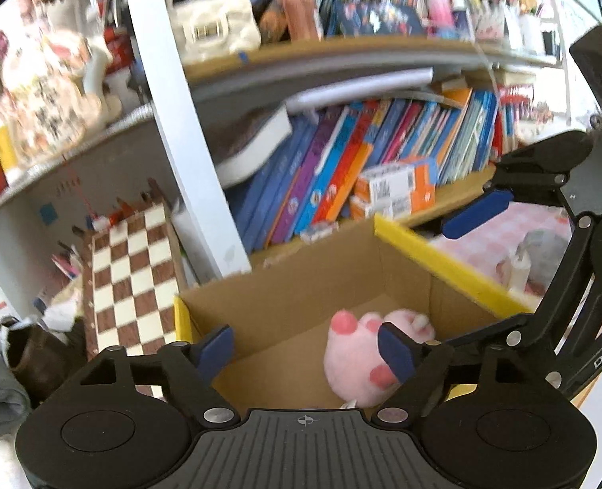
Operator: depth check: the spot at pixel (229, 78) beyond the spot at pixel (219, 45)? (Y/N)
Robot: Y.
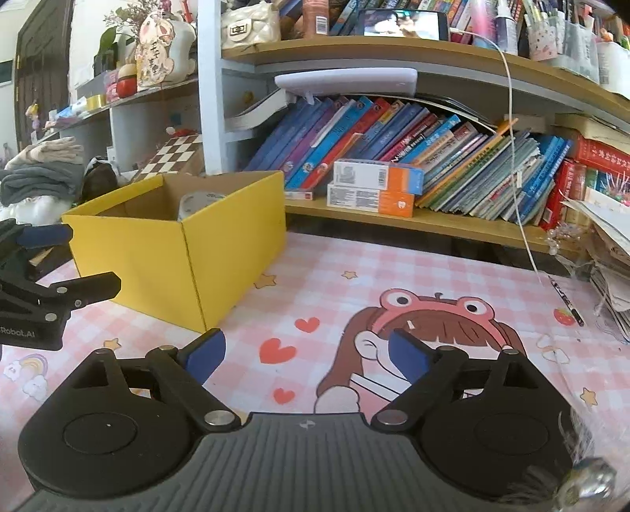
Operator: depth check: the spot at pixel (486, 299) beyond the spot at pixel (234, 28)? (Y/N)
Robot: N.
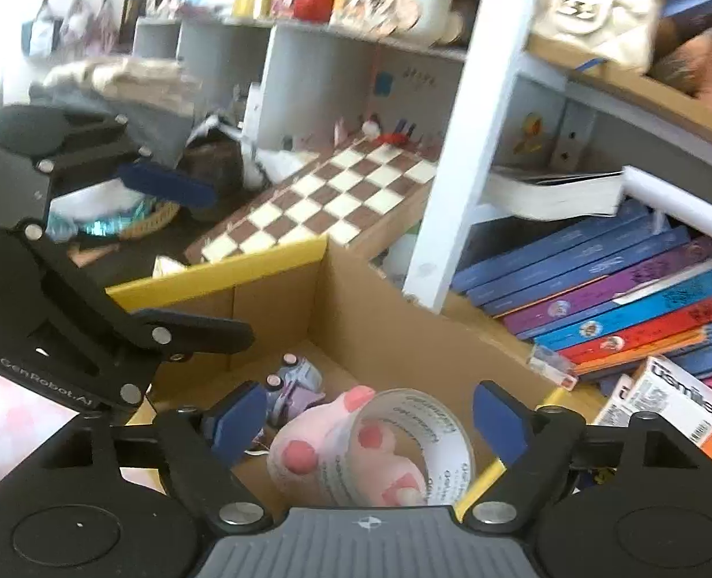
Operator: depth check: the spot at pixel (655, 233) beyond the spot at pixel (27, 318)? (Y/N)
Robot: Y.
